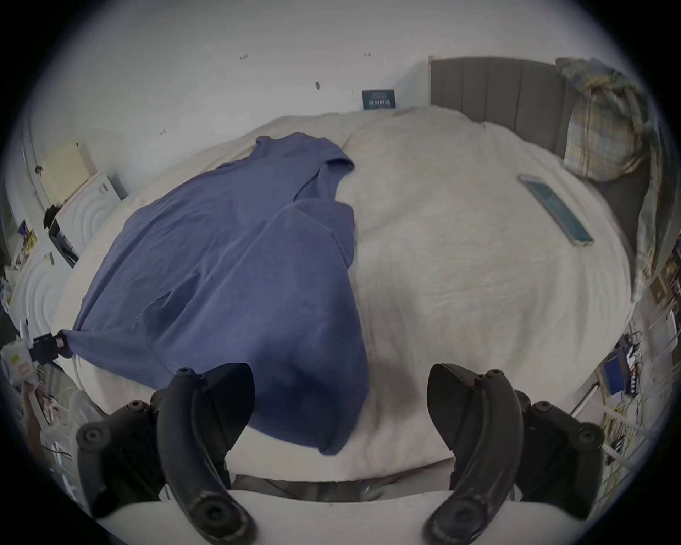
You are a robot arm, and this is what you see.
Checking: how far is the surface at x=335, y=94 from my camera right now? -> 30.6in
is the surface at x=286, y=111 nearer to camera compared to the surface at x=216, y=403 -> no
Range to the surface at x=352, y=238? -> 6.9in
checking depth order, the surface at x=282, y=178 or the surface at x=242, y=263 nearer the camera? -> the surface at x=242, y=263
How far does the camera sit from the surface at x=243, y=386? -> 4.5in
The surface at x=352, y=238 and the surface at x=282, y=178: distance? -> 7.8in
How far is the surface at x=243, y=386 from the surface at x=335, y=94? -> 47.4in
